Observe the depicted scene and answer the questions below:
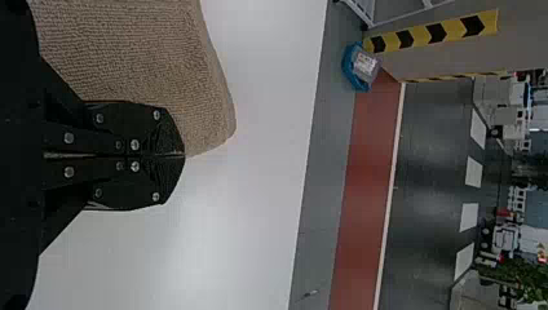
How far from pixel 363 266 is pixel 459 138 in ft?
11.885

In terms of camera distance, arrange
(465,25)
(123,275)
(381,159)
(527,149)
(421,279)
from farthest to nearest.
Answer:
(527,149) → (421,279) → (381,159) → (465,25) → (123,275)

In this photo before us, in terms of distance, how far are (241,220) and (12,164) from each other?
0.716 feet

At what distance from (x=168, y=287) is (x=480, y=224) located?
9.044 metres

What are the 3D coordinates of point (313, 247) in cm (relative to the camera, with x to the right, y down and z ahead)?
(23.9, 63.5, 190.1)

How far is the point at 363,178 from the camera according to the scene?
2317mm

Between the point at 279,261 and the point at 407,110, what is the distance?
2.980 m

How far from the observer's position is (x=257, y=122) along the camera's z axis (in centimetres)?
30.9

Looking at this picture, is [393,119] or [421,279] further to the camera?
[421,279]

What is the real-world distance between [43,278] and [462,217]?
6.609 metres

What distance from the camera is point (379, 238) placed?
2637mm

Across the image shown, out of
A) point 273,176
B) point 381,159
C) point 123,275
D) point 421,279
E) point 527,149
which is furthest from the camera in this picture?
point 527,149

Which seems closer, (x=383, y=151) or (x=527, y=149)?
(x=383, y=151)

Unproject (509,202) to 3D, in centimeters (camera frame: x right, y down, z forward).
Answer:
(912.8, 190.8, 1095.1)

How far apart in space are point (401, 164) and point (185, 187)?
117.30 inches

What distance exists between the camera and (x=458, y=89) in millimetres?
4497

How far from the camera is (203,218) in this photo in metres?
0.269

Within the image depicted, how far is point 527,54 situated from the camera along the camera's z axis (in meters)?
1.831

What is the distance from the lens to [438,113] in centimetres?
380.8

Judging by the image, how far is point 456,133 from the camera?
4665 mm

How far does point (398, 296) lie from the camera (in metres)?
3.131

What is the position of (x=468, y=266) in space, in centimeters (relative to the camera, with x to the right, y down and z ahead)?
(444.7, 264.2, 649.4)

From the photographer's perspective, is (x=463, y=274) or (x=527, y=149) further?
(x=527, y=149)
